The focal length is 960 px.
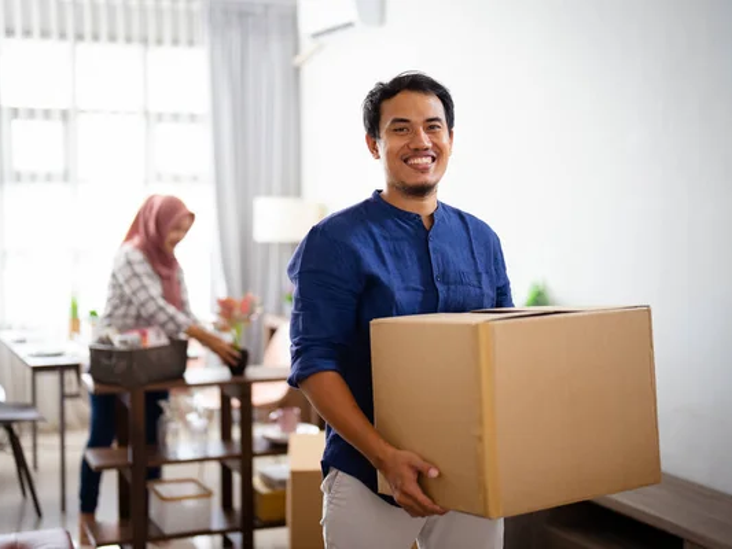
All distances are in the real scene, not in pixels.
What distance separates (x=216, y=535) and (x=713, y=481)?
1995mm

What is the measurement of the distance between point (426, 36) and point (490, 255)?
288cm

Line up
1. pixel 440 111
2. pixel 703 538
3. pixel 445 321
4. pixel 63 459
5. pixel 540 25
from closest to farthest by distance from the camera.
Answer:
pixel 445 321
pixel 440 111
pixel 703 538
pixel 540 25
pixel 63 459

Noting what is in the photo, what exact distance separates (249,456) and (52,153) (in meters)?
3.24

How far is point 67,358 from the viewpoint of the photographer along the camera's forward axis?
4300 mm

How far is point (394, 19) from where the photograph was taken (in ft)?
16.1

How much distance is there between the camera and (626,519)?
2.95m

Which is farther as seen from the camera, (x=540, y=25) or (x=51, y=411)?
(x=51, y=411)

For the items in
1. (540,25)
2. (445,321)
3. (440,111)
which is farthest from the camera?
(540,25)

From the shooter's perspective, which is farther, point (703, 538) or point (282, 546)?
point (282, 546)

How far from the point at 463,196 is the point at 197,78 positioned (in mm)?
2751

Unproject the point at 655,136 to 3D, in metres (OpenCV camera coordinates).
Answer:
(0.88, -0.42, 2.94)

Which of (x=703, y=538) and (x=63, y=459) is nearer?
(x=703, y=538)

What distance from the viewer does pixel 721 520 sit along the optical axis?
247 centimetres

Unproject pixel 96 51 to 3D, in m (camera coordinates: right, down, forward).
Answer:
(-1.69, -1.40, 6.03)

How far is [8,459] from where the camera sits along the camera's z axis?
5252 millimetres

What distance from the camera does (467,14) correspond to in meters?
4.13

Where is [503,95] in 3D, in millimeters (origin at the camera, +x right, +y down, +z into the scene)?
(548, -715, 3839)

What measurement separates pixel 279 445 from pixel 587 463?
87.2 inches

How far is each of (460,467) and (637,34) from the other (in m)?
2.03

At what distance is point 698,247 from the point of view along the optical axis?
9.13 ft

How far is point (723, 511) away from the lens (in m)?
2.56

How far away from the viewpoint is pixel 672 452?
2952 millimetres
